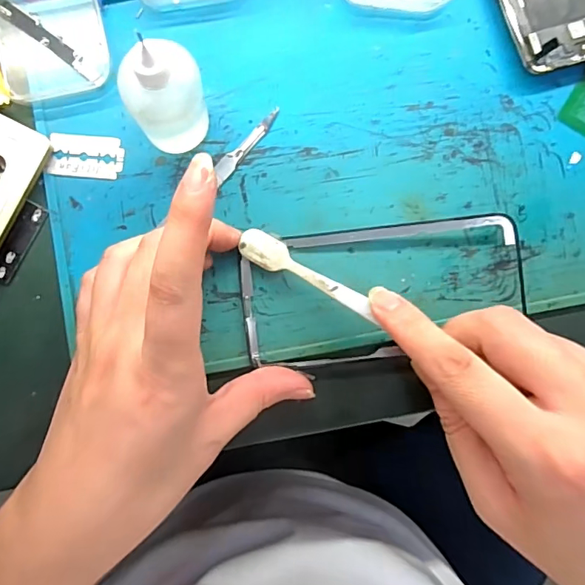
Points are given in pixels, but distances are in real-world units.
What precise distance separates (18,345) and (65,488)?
86 millimetres

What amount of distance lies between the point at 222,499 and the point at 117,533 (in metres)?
0.22

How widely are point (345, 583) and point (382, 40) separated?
1.042 feet

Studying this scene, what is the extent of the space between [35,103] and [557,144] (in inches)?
11.06

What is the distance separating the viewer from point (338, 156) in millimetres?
251

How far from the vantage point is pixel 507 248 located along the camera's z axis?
264 millimetres

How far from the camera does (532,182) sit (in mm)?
266

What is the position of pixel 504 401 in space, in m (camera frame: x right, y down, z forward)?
(0.075, 0.037, 0.190)

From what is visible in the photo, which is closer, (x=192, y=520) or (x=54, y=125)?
(x=54, y=125)

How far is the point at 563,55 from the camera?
9.92 inches

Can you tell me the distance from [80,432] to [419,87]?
0.24 meters

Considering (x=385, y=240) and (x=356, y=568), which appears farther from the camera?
(x=356, y=568)

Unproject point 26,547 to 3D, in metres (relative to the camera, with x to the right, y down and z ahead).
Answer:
(-0.110, 0.103, 0.190)

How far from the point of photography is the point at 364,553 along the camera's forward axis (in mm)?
334

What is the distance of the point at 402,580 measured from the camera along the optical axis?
0.33m

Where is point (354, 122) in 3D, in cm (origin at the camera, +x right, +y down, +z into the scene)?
(3.2, -9.3, 25.1)

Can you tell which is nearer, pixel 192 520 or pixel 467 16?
pixel 467 16

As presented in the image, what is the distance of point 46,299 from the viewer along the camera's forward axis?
0.24m

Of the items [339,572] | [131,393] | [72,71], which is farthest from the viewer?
[339,572]

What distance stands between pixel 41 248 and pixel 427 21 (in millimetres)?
243

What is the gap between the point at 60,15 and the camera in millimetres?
222

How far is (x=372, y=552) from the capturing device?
336 mm

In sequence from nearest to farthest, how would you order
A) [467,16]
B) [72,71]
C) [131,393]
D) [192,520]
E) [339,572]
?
[131,393], [72,71], [467,16], [339,572], [192,520]
